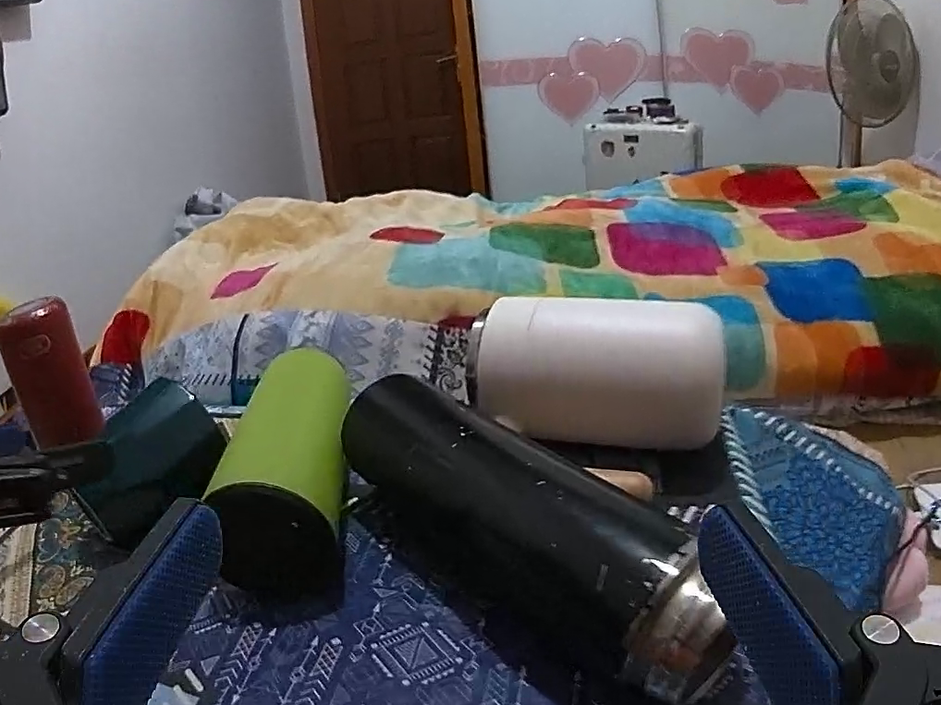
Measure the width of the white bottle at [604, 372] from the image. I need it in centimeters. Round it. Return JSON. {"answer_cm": 8}
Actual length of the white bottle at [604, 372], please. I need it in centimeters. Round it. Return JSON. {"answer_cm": 13}
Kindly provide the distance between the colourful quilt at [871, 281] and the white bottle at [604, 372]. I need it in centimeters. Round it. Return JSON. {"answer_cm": 57}
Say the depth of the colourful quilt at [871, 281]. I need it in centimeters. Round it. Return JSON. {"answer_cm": 60}
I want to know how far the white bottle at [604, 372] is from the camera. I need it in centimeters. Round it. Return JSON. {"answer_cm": 28}
